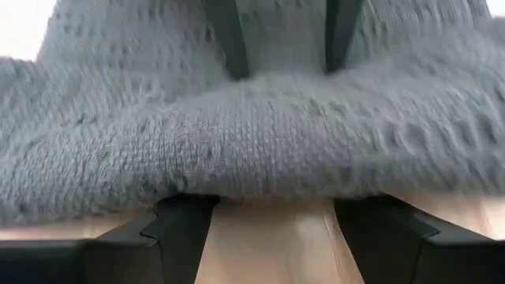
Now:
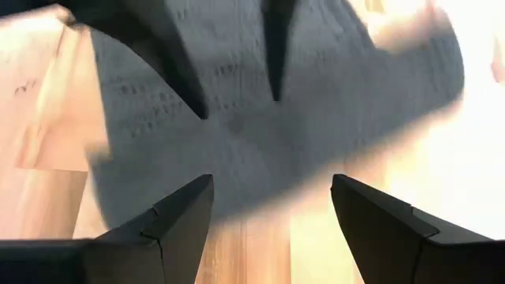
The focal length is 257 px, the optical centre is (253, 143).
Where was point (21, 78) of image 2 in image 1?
out of view
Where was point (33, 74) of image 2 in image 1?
out of view
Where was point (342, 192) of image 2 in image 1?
on the gripper
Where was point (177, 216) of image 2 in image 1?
on the gripper
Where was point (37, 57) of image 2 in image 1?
out of view
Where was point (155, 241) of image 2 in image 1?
on the gripper
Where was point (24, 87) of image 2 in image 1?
out of view
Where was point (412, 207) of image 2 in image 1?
on the gripper
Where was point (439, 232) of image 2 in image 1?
on the gripper
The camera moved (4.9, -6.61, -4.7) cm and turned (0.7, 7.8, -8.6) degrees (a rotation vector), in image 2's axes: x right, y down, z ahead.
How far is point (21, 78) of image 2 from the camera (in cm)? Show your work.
In image 1: out of view, so can't triangulate
Estimated depth ≈ 17.6 cm
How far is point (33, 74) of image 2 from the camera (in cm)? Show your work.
In image 1: out of view, so can't triangulate
Estimated depth ≈ 17.8 cm
